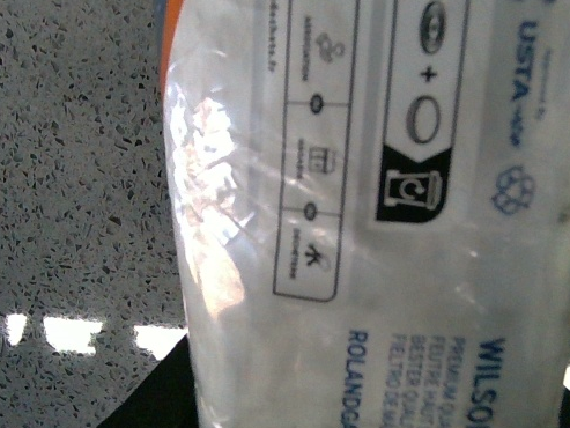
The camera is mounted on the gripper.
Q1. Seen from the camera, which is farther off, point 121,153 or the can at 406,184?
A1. The farther one is point 121,153.

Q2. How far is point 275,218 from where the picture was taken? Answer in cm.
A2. Estimated at 5.8 cm.

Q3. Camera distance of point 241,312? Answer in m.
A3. Approximately 0.061 m.

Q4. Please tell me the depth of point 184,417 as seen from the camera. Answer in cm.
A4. About 6.8 cm from the camera.

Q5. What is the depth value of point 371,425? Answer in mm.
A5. The depth is 59 mm.

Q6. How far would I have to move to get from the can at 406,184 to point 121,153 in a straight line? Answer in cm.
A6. 10.7 cm or so.

